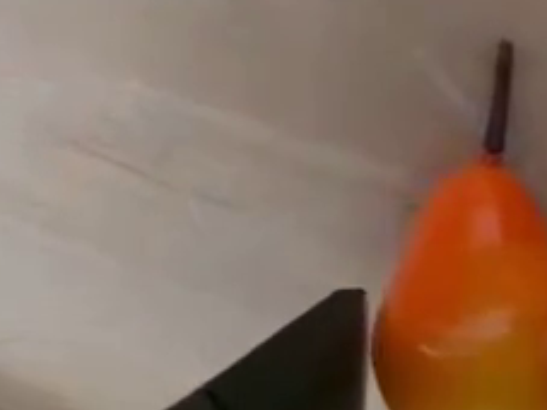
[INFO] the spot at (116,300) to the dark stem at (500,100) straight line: 6 cm
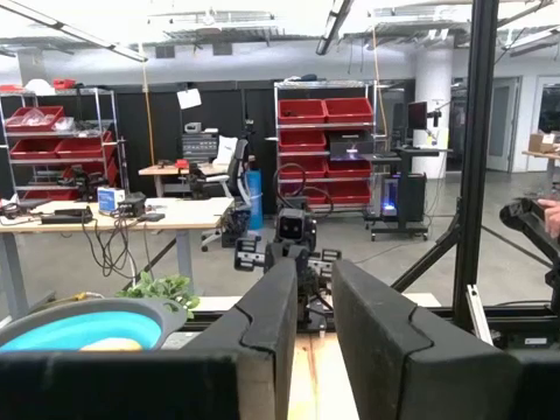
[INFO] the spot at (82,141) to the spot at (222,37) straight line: 226 cm
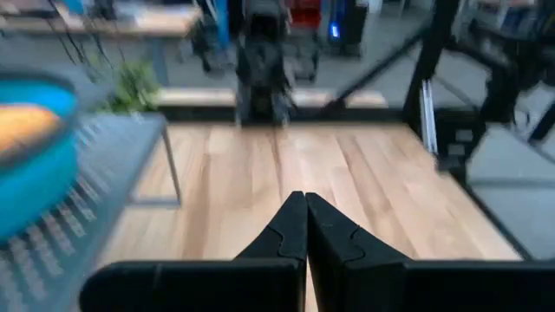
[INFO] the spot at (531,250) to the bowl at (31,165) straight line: 58 cm
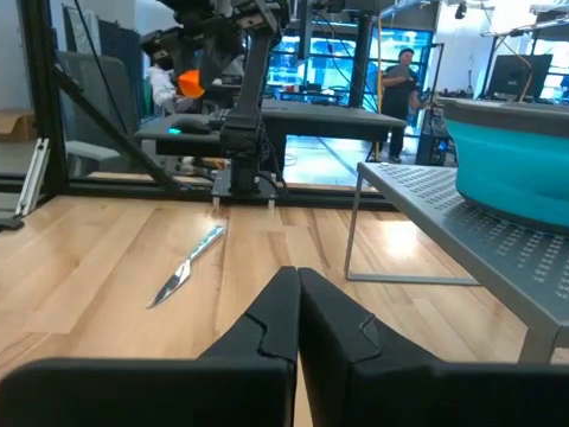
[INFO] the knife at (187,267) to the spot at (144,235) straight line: 13 cm
